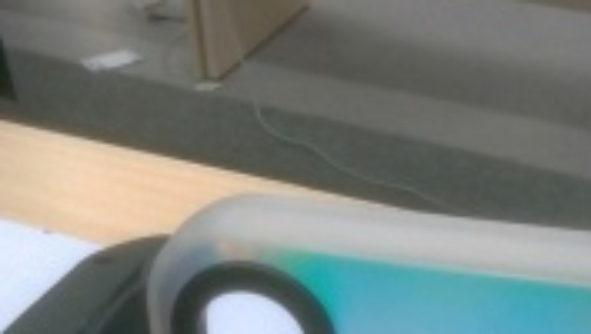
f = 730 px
the point at [275, 215] depth estimate - 8 cm
distance from the point at [312, 232] to the point at [415, 198] - 141 cm
the point at [288, 75] vs the point at [151, 172] farther - The point at [288, 75]
range the point at [288, 75] to the point at [275, 215] - 184 cm
